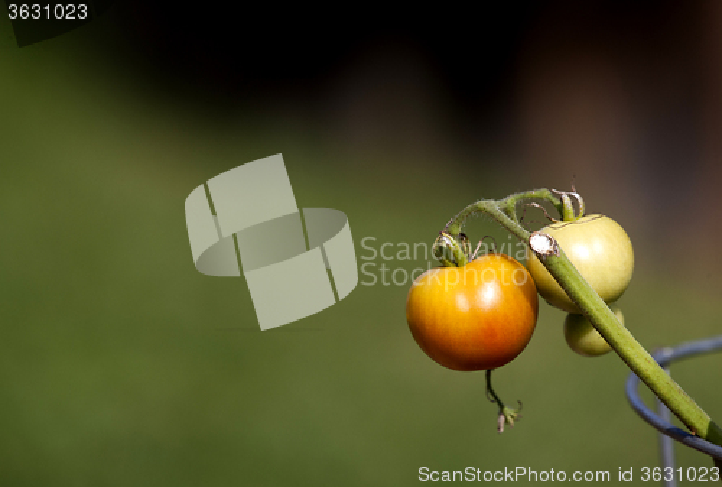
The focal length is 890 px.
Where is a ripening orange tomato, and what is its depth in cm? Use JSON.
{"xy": [474, 312], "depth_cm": 40.6}
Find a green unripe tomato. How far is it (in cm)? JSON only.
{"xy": [588, 257], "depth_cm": 39.3}
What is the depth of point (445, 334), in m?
0.407
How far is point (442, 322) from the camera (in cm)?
40.7
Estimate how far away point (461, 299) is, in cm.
40.7
